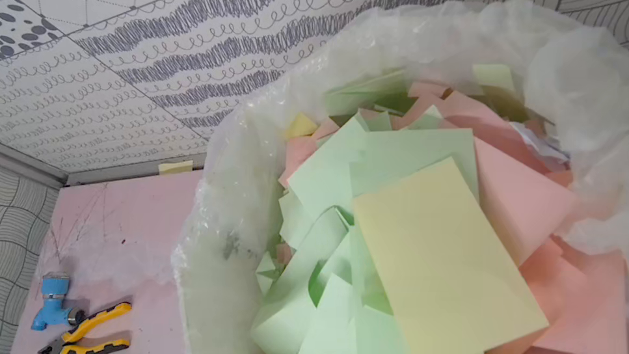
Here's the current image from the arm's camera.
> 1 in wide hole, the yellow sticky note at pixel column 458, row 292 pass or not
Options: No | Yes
No
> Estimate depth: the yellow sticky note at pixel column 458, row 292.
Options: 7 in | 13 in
7 in
